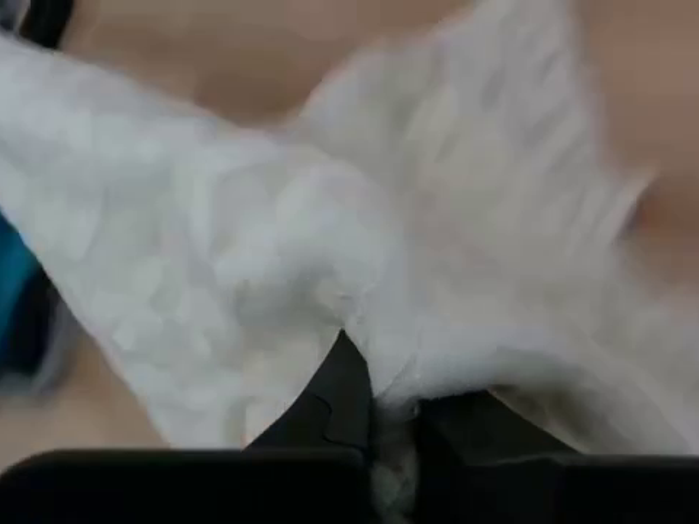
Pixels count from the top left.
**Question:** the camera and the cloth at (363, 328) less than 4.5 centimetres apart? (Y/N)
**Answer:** N

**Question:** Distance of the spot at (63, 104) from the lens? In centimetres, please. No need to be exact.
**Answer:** About 17 centimetres

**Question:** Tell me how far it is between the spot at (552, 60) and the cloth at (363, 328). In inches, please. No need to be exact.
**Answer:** About 7 inches

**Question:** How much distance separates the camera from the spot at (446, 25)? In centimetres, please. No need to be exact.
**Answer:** About 24 centimetres

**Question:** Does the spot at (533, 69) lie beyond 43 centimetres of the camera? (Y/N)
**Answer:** N

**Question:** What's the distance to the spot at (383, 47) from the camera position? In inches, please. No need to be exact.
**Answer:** About 10 inches

